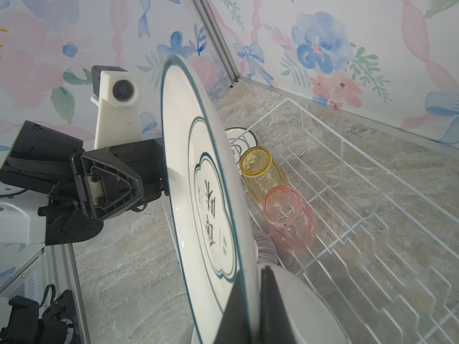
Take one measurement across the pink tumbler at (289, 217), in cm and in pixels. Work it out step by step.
Actual size ~ 7.0 cm
Edge pixels: (268, 225), (311, 210)
Apparent size = sqrt((311 - 268)**2 + (225 - 210)**2) = 46 px
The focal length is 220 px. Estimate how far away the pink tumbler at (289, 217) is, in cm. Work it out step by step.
Depth = focal length * actual size / apparent size = 220 * 7.0 / 46 = 33.5 cm
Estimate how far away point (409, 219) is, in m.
0.376
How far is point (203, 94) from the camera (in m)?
0.089
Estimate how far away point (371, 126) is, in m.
0.505
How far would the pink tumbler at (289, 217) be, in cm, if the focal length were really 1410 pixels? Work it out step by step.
Depth = focal length * actual size / apparent size = 1410 * 7.0 / 46 = 214.6 cm
